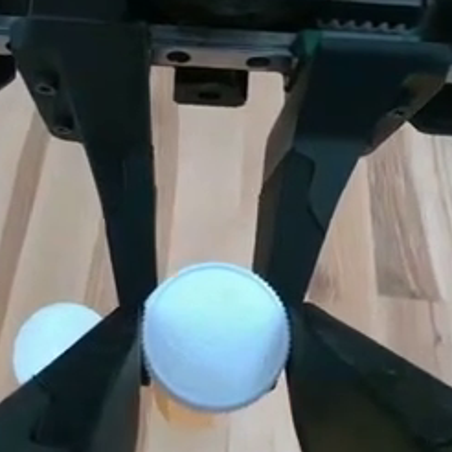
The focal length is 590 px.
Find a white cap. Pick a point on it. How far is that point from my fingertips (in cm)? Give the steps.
Where the fingertips would meet: at (214, 329), depth ≈ 10.9 cm
White cap: at (215, 337), depth ≈ 10.3 cm
Ahead = object depth − fingertip depth = 10.3 − 10.9 = -0.6 cm
Right of the fingertips ≈ 0.0 cm
Down from the fingertips ≈ 0.0 cm
Distance = √(ahead² + right² + down²) = √((-0.6)² + 0.0² + 0.0²) = 0.6 cm
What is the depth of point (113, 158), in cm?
12.9
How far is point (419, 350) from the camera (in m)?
0.348
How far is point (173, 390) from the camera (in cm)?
10.0
